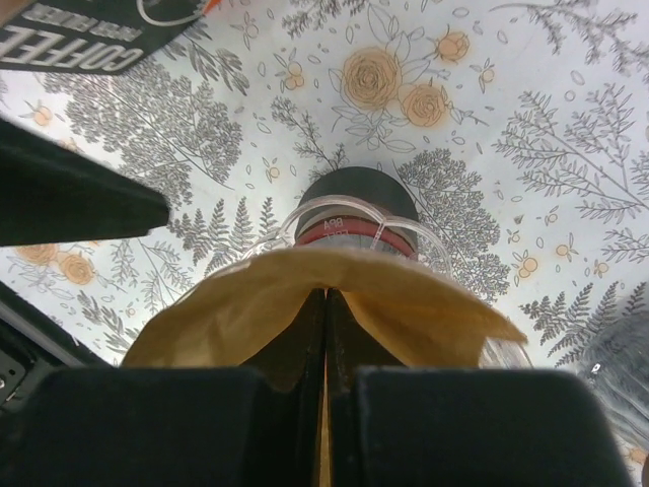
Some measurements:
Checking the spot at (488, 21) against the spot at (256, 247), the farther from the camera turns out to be the spot at (256, 247).
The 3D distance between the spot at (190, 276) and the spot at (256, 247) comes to 0.064 meters.
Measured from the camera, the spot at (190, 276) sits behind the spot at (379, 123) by 0.052 meters.
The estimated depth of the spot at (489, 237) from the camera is 0.294 meters.
